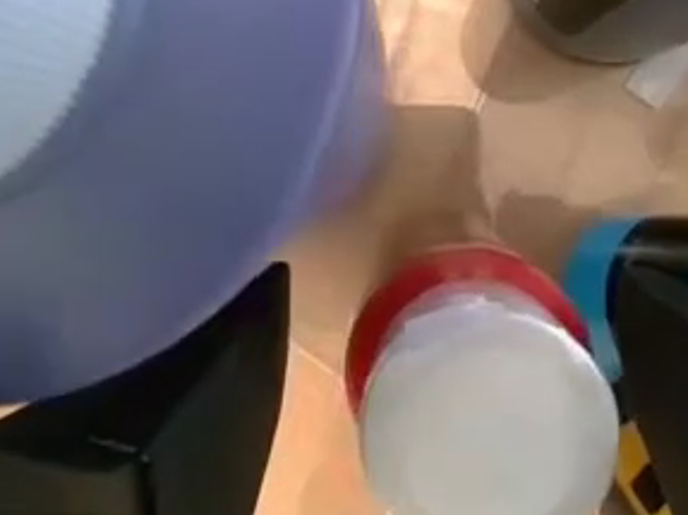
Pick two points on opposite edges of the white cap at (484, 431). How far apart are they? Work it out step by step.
Actual size ~ 2.6 cm
Endpoints: (368, 393), (611, 474)
Size in pixels = sqrt((611 - 368)**2 + (474 - 393)**2) = 256 px
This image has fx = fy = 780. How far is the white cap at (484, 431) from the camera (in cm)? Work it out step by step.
Depth = focal length * actual size / size in pixels = 780 * 2.6 / 256 = 7.9 cm
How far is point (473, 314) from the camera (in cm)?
8.1
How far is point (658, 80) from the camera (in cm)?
17.9
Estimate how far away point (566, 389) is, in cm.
7.9
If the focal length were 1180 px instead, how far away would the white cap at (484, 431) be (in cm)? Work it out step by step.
Depth = focal length * actual size / size in pixels = 1180 * 2.6 / 256 = 12.0 cm
